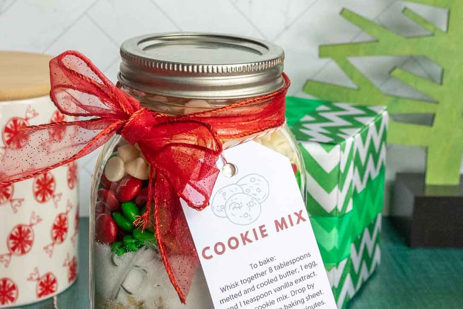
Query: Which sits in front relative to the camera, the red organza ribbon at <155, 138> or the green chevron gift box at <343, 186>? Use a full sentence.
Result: In the comparison between the red organza ribbon at <155, 138> and the green chevron gift box at <343, 186>, the closer to the camera is the red organza ribbon.
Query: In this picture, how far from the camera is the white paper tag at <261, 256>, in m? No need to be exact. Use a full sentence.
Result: Relative to the camera, the white paper tag at <261, 256> sits at a depth of 0.53 m.
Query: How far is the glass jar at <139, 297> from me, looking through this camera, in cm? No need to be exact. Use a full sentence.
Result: The glass jar at <139, 297> appears at a camera distance of 54 cm.
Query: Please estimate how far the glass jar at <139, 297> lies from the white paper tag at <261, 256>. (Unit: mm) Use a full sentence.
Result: The 3D distance between the glass jar at <139, 297> and the white paper tag at <261, 256> comes to 53 mm.
